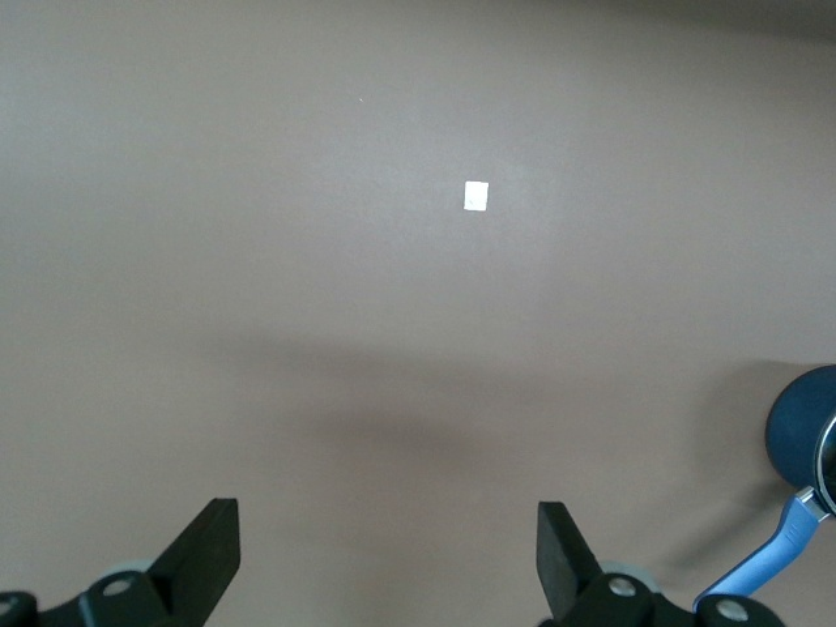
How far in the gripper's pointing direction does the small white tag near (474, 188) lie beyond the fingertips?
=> 403 mm
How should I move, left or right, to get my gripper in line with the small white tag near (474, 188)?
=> right
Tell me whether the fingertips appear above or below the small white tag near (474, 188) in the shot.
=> below
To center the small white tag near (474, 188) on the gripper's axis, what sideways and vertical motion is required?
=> right by 67 mm / up by 170 mm
